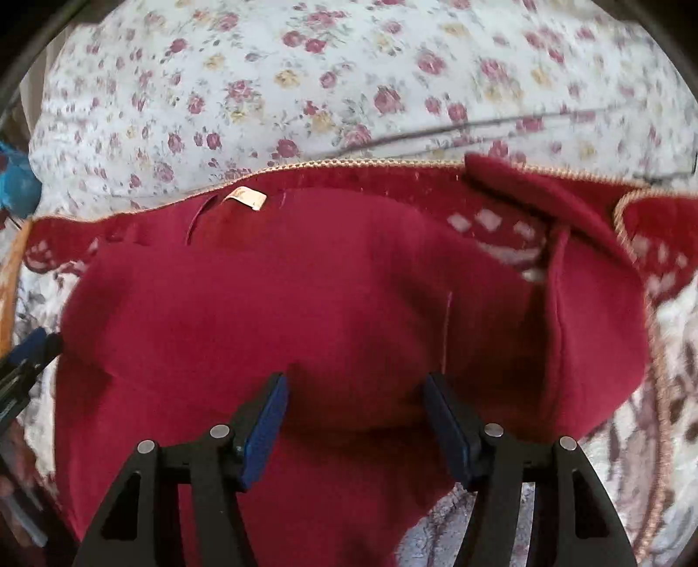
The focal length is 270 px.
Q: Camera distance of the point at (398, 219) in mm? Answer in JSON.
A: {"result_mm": 173}
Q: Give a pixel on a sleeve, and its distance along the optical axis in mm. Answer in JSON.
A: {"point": [567, 314], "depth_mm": 108}
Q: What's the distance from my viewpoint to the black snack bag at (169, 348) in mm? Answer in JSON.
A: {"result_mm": null}
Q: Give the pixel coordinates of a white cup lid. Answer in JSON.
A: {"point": null}
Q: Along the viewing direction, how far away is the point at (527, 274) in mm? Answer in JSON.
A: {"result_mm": 158}
